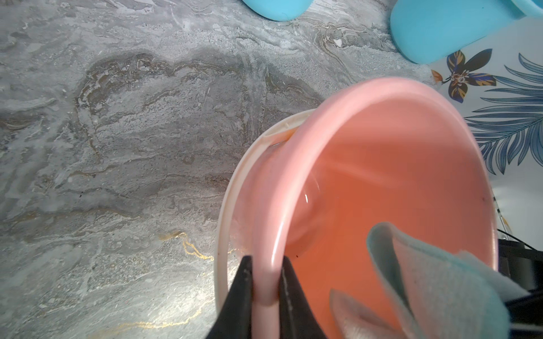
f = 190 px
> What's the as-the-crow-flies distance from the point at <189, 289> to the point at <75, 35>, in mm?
302 mm.
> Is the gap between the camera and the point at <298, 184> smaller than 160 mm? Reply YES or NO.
YES.
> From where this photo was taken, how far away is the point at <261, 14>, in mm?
305 mm.
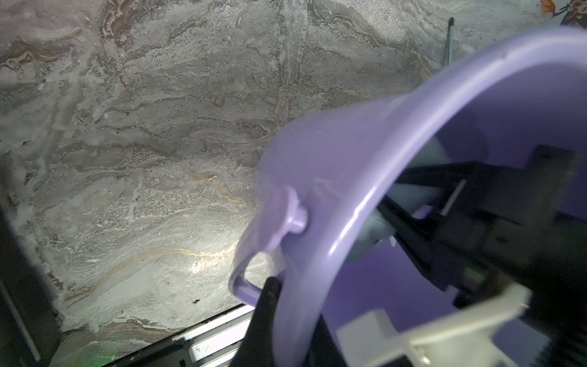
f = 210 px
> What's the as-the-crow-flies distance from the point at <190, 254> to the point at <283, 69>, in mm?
244 mm.
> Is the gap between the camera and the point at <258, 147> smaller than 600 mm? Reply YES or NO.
YES.
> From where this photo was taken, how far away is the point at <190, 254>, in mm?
246 mm.
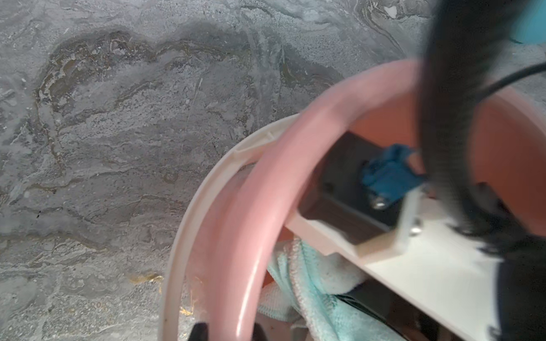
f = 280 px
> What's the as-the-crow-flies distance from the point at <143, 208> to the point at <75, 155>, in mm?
70 mm.
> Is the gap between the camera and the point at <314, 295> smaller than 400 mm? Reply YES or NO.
YES.
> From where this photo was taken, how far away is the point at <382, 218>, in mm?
92 mm.
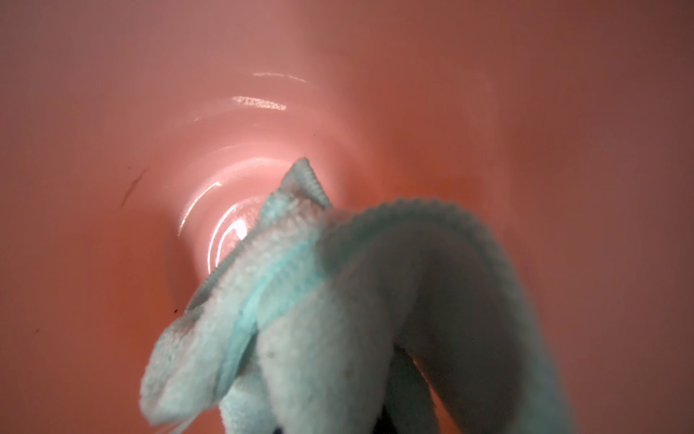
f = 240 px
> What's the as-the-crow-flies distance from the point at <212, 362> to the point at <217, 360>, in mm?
2 mm.
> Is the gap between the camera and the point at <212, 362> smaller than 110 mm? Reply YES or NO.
YES.
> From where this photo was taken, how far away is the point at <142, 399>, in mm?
82 mm.
